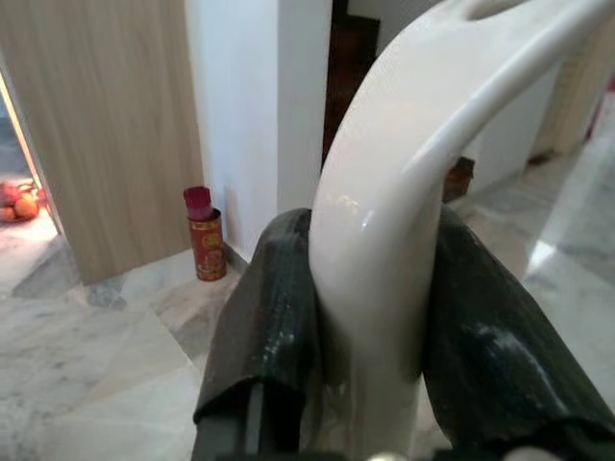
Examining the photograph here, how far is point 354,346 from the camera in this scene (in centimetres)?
6.5

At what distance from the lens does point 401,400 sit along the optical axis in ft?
0.240

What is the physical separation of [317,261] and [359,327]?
0.041ft

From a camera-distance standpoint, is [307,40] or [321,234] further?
[307,40]

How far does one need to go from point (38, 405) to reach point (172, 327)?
0.340 metres

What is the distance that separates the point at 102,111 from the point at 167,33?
0.278m

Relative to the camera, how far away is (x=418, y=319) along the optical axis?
64mm

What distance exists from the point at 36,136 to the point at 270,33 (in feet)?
2.151

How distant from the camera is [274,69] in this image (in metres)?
0.855

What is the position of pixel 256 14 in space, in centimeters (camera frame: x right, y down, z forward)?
(-11.2, -45.8, 85.3)

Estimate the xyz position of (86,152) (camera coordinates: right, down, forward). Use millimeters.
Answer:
(-610, -197, 1071)

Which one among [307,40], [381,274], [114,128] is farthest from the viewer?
[114,128]

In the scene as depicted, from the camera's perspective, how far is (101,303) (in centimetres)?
117.8

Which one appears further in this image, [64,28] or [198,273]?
[198,273]

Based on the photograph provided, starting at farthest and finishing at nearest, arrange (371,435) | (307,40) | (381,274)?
1. (307,40)
2. (371,435)
3. (381,274)

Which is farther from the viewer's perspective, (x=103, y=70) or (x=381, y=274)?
(x=103, y=70)

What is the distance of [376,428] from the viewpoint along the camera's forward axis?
0.076 metres

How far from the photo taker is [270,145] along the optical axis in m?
0.949

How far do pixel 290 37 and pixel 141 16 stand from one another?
17.81 inches

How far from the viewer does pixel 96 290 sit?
1.232m

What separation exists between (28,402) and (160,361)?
29.3cm

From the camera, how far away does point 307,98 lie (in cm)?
90.6

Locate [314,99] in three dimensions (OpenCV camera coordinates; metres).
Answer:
(0.017, -0.293, 0.917)
